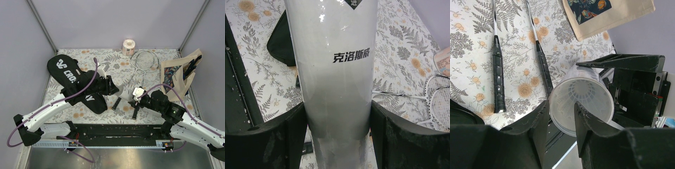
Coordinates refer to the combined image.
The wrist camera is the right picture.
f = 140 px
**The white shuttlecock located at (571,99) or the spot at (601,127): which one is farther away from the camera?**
white shuttlecock located at (571,99)

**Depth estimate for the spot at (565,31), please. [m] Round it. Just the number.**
0.51

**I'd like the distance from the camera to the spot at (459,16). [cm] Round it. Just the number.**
33

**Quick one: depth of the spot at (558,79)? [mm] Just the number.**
477

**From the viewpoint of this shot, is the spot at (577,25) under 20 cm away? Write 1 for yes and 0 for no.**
0

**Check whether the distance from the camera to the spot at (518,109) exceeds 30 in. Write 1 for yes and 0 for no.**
0

